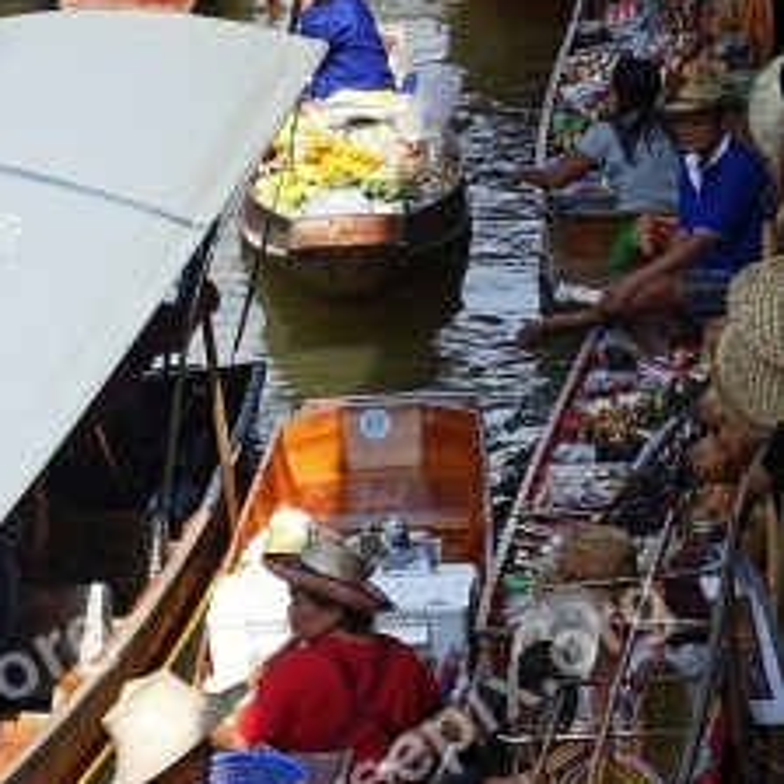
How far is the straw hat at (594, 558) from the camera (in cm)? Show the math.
Opposite edges: (555, 555), (637, 555)
Actual span ≈ 24.1 cm
Apparent span = 637 - 555 = 82 px
Focal length ≈ 3300 px
Distance from the camera = focal length * actual span / apparent span = 3300 * 24.1 / 82 = 969.9 cm
